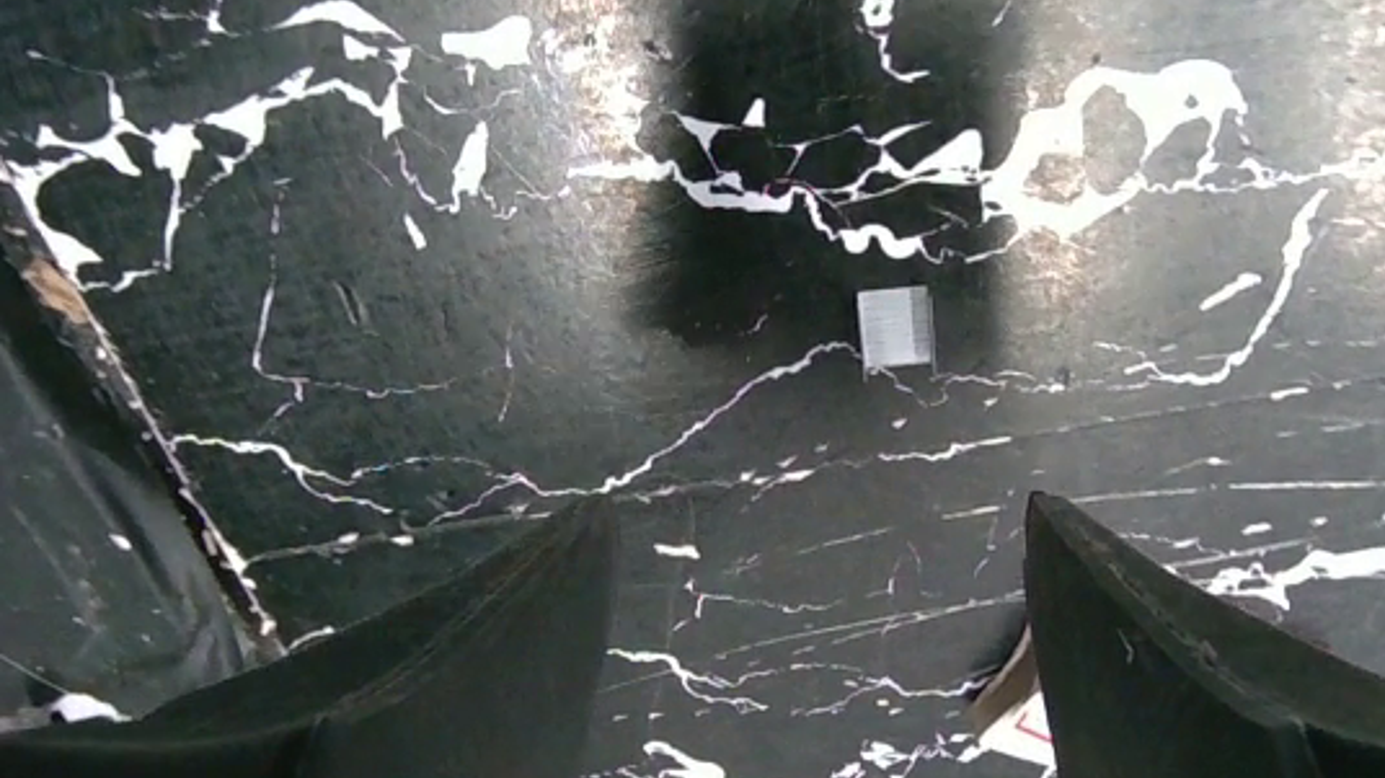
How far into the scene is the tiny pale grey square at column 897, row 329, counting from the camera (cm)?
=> 18.0 cm.
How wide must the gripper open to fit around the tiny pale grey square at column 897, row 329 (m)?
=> 0.013 m.
